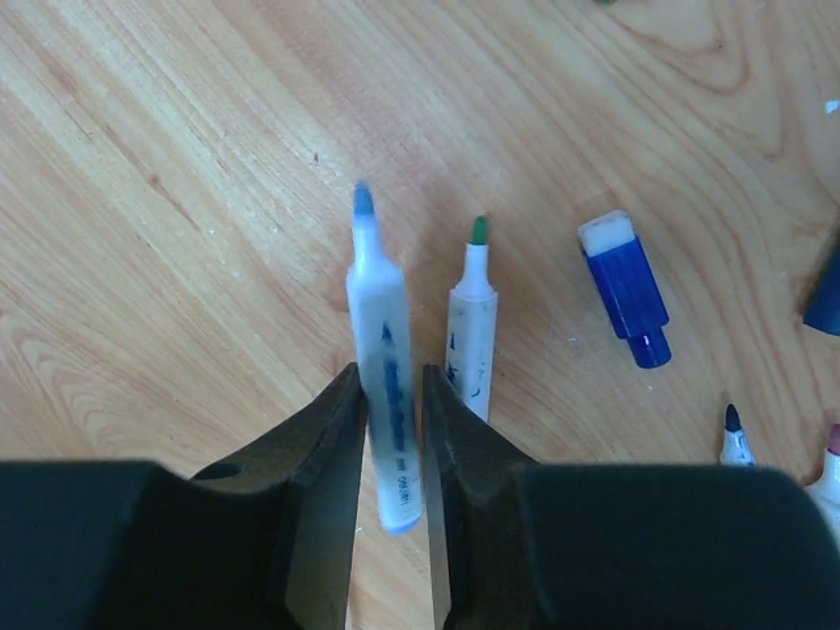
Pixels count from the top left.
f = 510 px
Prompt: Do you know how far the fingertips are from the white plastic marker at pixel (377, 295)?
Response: approx. 4.1 cm

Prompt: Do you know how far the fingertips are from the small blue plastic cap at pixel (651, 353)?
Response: approx. 7.0 cm

